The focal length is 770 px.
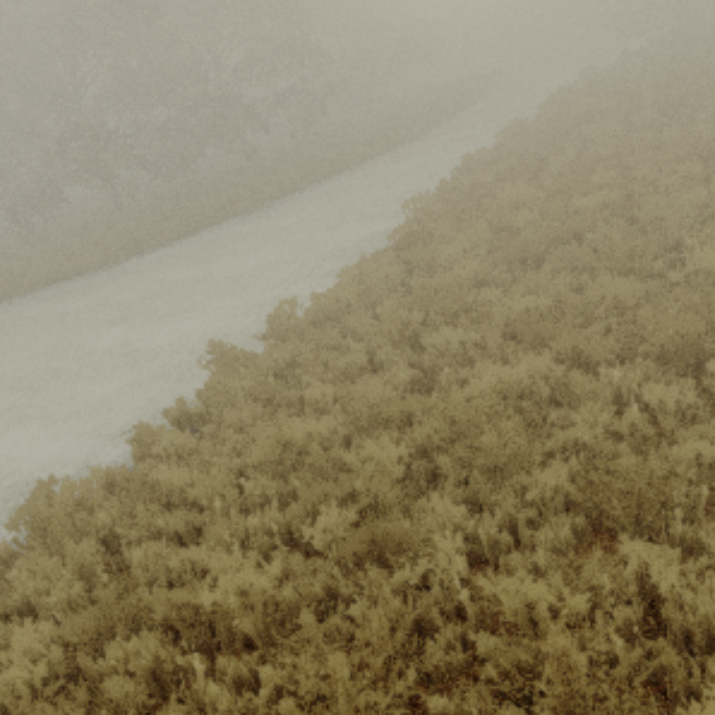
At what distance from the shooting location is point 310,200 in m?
27.7

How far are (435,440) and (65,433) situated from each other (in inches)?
279

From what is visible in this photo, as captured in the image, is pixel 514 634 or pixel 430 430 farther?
pixel 430 430

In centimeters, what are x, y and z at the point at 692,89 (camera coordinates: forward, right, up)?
(2271, 843, 680)

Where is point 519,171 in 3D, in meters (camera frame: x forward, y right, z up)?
(18.32, 3.38, 3.99)

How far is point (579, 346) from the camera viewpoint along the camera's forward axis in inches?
326

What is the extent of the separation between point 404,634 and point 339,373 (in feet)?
17.8

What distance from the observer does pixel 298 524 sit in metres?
6.49

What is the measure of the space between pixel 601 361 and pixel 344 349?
3.52 meters

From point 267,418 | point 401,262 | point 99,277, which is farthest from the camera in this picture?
point 99,277

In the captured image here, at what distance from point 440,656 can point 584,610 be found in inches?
35.9

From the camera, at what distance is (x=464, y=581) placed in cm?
576

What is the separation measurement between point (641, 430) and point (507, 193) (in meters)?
9.77

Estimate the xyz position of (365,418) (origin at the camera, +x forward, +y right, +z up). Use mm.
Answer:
(8128, 44, -664)

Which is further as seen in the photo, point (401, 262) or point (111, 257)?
point (111, 257)

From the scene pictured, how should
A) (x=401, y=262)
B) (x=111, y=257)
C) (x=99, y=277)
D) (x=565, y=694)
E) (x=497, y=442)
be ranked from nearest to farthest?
(x=565, y=694) → (x=497, y=442) → (x=401, y=262) → (x=99, y=277) → (x=111, y=257)

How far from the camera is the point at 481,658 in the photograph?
5.01m

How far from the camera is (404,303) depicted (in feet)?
36.7

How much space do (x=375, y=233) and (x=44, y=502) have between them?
13052 millimetres

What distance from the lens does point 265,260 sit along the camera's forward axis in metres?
20.6

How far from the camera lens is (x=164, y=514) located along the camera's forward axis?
724cm
